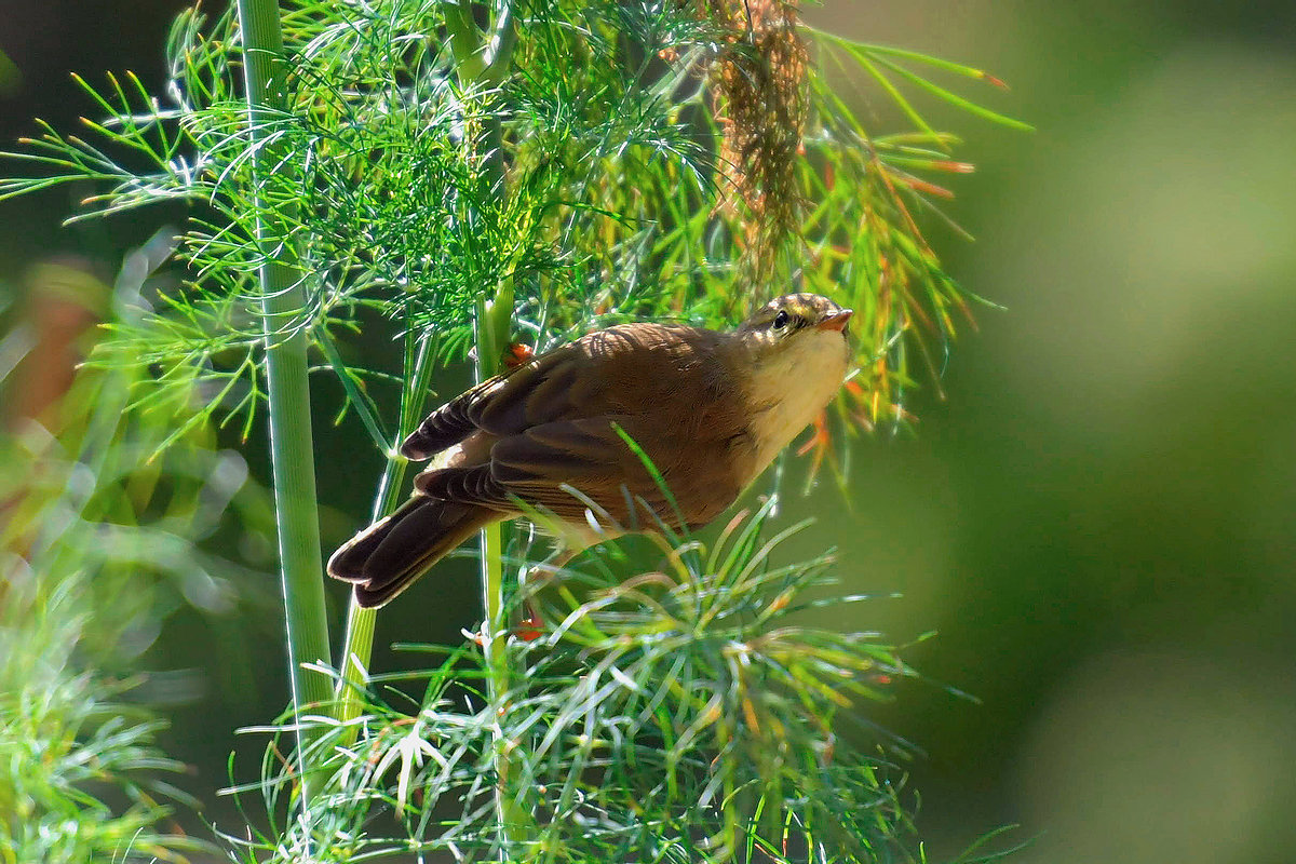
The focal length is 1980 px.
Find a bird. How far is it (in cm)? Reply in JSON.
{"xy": [608, 436], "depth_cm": 38.9}
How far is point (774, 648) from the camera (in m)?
0.306
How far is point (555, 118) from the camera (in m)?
0.354
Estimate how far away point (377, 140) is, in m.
0.350
